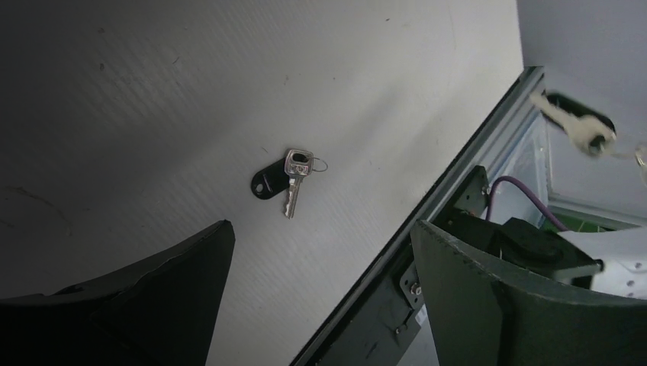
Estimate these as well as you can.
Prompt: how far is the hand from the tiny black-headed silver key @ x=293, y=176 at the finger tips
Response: roughly 11.1cm

